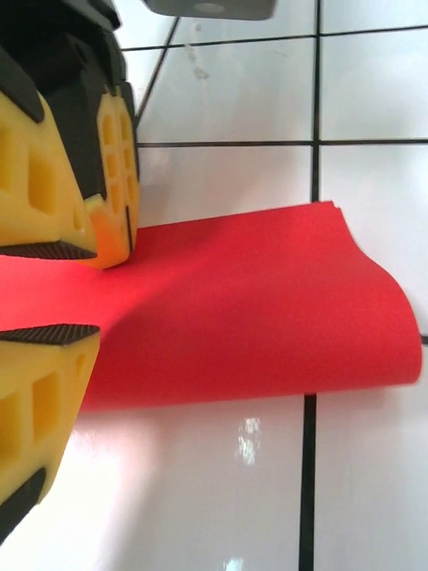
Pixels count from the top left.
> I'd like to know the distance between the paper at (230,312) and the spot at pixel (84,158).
roughly 72 mm
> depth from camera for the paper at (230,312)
It's roughly 132 mm from the lens.
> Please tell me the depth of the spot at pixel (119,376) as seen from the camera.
It's 126 mm away.
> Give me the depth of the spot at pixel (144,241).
Around 157 mm.
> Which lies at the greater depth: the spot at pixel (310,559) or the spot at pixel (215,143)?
the spot at pixel (215,143)
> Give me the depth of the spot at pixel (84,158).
Somewhere near 111 mm.
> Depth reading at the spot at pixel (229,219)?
Depth: 157 mm.
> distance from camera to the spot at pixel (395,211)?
Estimated at 147 mm.
